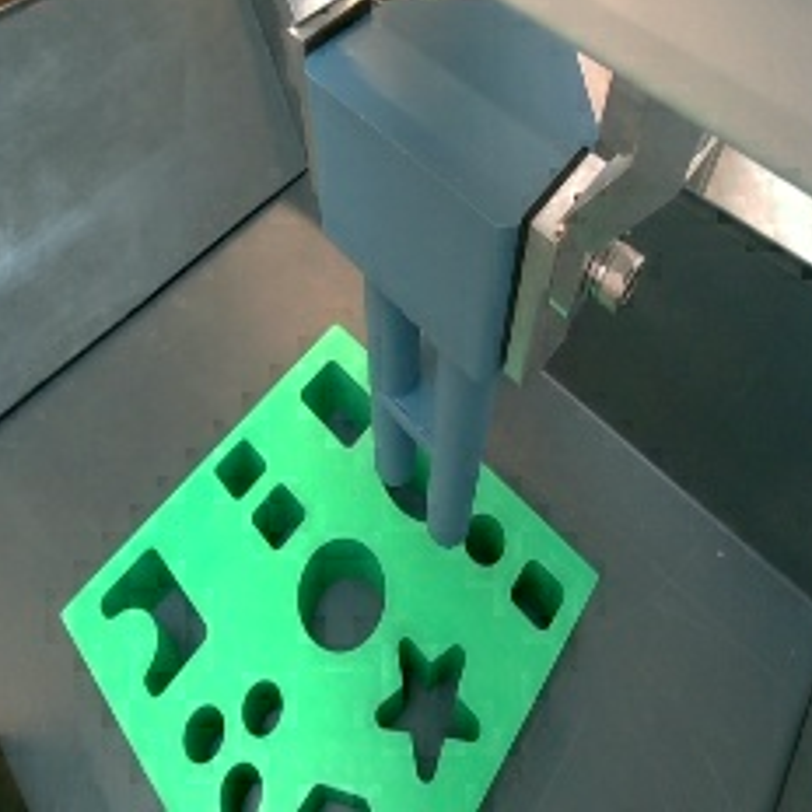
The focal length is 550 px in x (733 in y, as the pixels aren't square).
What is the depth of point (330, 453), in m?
0.37
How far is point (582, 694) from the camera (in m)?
0.34
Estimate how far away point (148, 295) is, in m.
0.49
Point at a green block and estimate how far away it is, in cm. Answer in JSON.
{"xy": [218, 642], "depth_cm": 31.1}
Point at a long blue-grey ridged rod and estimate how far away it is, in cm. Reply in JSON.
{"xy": [460, 404], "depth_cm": 16.7}
